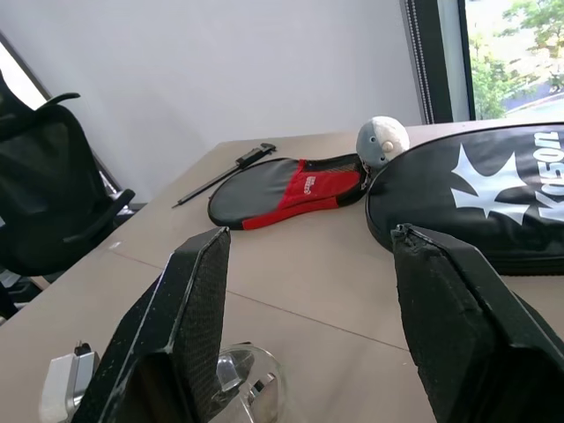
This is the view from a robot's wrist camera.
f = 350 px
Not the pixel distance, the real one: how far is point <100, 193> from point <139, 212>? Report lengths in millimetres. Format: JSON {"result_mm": 397}
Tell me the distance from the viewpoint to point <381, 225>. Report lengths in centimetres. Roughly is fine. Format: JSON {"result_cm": 37}
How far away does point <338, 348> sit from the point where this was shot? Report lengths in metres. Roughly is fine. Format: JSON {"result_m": 0.30}
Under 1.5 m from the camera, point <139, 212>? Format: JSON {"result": true}
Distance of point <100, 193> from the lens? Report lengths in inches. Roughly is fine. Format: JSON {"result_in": 40}
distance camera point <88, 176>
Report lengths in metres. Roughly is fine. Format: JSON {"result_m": 1.03}
